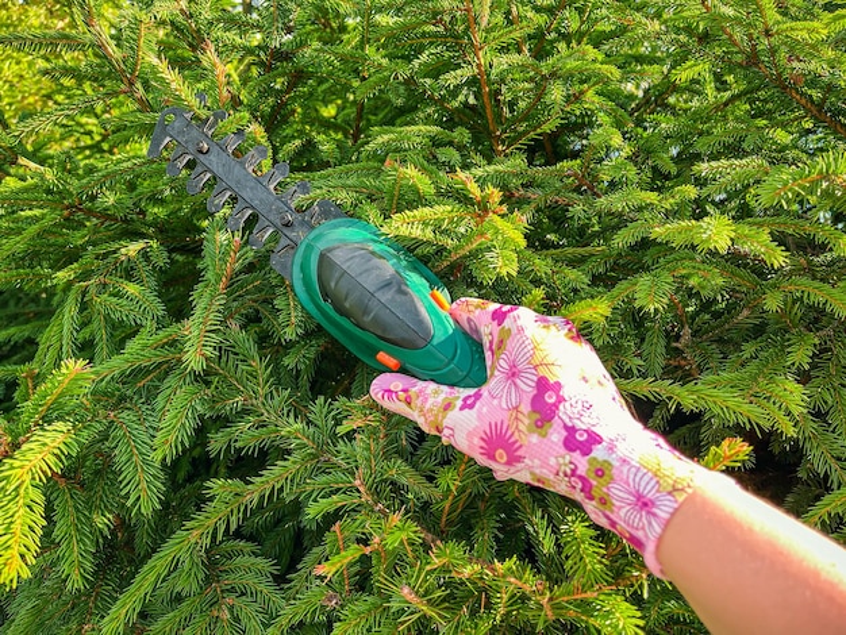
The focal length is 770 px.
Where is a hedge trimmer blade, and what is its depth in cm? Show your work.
Pixel: (239, 183)
Edges: (158, 118), (304, 235)
Span in the image = sqrt((304 - 158)**2 + (235 - 118)**2) = 187 px
Physical span ~ 13.1 cm
Distance = focal length * physical span / span in the image = 770 * 13.1 / 187 = 53.9 cm
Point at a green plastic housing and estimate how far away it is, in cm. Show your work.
Pixel: (361, 295)
Edges: (303, 241), (481, 384)
Span in the image = sqrt((481 - 303)**2 + (384 - 241)**2) = 228 px
Physical span ~ 14.0 cm
Distance = focal length * physical span / span in the image = 770 * 14.0 / 228 = 47.3 cm
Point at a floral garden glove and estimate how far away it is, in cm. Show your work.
Pixel: (552, 423)
Edges: (384, 374), (676, 507)
Span in the image = sqrt((676 - 384)**2 + (507 - 374)**2) = 321 px
Physical span ~ 16.5 cm
Distance = focal length * physical span / span in the image = 770 * 16.5 / 321 = 39.6 cm
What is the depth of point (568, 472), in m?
0.380
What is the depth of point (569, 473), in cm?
38.0
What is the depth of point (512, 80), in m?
0.595
